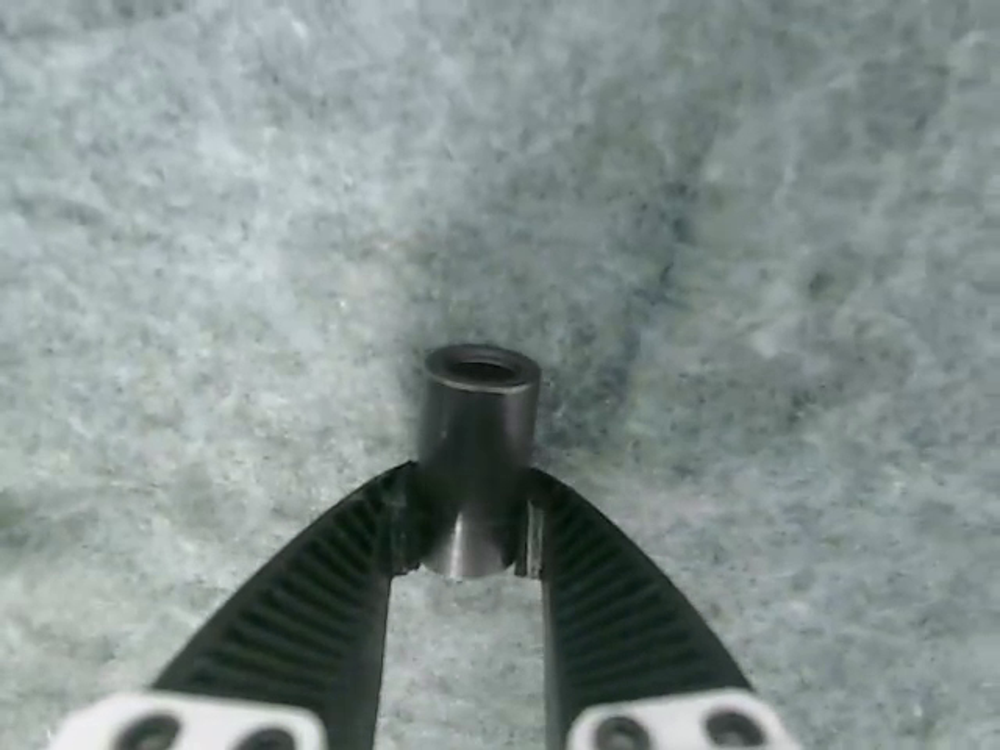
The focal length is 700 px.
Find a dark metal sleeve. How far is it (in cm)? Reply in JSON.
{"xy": [480, 402], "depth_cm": 10.3}
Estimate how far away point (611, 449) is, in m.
0.124
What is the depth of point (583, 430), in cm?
12.3
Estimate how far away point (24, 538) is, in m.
0.137
